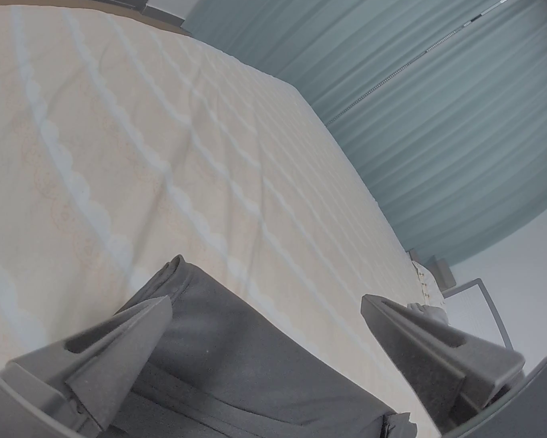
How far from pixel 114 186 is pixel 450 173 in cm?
189.1

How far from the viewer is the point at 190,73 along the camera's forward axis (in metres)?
0.297

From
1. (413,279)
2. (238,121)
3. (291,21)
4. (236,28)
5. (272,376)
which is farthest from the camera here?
(236,28)

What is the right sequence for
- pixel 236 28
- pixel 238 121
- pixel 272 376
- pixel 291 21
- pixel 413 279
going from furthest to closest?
pixel 236 28 > pixel 291 21 > pixel 413 279 > pixel 238 121 > pixel 272 376

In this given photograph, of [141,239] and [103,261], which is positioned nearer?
[103,261]

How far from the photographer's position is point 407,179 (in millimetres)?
1418

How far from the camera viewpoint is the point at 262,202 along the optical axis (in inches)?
11.18

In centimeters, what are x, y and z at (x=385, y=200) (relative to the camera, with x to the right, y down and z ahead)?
(90.3, -13.3, 155.5)

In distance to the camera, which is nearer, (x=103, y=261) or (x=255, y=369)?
(x=103, y=261)

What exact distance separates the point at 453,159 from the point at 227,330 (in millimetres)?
1823

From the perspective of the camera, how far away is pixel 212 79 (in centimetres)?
34.9

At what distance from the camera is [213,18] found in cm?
129.8

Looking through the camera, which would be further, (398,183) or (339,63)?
(398,183)

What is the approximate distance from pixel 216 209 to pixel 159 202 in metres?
0.063

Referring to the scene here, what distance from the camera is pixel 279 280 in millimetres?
241

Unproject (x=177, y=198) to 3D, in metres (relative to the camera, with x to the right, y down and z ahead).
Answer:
(-0.090, -0.018, 0.182)

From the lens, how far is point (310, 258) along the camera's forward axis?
317 mm

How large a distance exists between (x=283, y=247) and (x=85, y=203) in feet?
0.729

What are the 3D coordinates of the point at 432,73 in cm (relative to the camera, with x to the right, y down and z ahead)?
(112.1, -97.3, 101.1)

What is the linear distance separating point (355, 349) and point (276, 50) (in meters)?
1.815

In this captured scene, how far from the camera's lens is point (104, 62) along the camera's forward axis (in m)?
0.161

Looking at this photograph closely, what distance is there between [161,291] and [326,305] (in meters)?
0.236

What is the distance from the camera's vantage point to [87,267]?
0.102 meters
